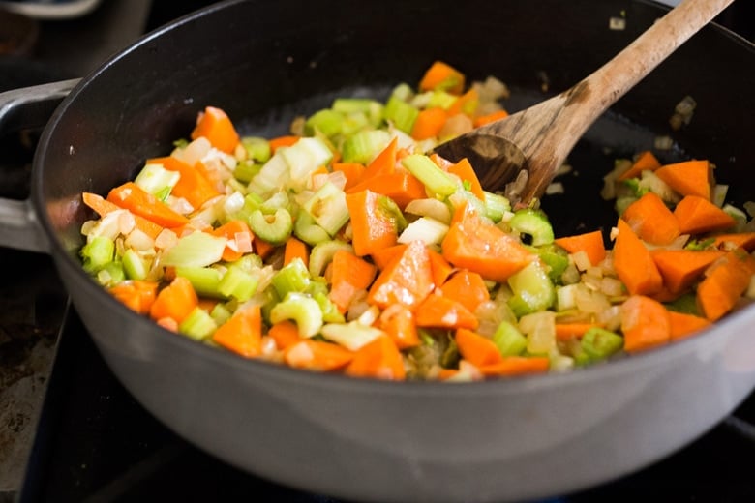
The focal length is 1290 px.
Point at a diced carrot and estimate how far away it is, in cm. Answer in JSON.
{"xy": [483, 248], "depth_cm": 47.0}
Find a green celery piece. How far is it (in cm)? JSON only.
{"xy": [350, 334], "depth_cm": 43.5}
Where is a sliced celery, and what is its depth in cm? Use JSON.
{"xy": [196, 251], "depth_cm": 48.1}
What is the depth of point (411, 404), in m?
0.37
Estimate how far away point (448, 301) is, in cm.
45.2
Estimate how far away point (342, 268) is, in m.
0.47
